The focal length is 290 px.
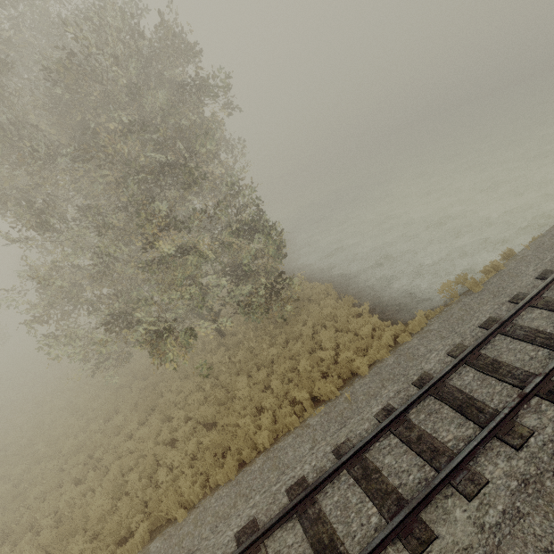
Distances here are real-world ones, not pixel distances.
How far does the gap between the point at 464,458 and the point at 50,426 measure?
1990 centimetres

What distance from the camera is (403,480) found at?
5.90m

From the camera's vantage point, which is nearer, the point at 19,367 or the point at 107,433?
the point at 107,433

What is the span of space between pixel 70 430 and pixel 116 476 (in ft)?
18.8

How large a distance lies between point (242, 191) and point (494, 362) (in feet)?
32.2

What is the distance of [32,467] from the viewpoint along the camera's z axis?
12359 millimetres

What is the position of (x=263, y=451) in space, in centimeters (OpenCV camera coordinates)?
(-40, 520, 847)

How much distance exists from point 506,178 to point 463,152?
1371cm

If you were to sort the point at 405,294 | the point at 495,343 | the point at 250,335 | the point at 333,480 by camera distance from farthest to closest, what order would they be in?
the point at 250,335
the point at 405,294
the point at 495,343
the point at 333,480

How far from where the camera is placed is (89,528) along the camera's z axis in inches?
328

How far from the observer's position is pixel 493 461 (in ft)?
18.2

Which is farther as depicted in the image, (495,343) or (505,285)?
(505,285)

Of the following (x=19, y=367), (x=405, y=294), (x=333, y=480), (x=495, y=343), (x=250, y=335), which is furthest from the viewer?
(x=19, y=367)

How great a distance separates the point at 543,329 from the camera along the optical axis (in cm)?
752

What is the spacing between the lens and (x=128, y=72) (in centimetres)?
911

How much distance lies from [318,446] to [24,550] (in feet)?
34.0

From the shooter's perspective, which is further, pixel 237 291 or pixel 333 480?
pixel 237 291

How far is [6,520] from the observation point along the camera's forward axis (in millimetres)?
10315

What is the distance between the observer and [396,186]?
30.7 meters

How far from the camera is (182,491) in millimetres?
8419

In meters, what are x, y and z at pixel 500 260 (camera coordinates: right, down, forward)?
(9.38, -0.71, 12.07)
